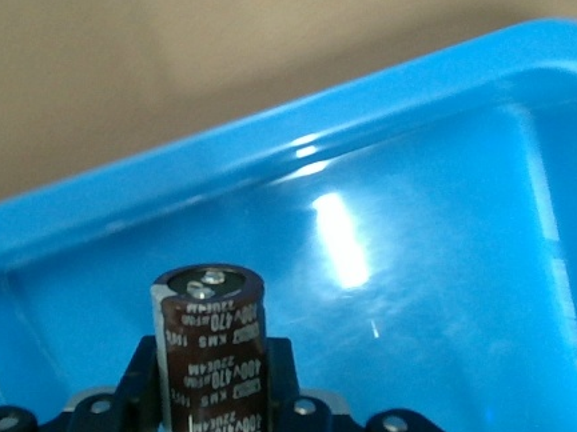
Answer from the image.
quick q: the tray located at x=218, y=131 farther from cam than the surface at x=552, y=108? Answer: Nope.
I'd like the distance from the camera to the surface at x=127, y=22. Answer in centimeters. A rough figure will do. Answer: 17
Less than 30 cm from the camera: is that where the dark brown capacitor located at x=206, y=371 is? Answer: Yep.
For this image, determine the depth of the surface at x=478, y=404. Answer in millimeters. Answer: 214
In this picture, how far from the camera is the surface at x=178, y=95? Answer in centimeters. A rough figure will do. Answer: 17
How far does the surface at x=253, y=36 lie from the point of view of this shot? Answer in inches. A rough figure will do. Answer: 7
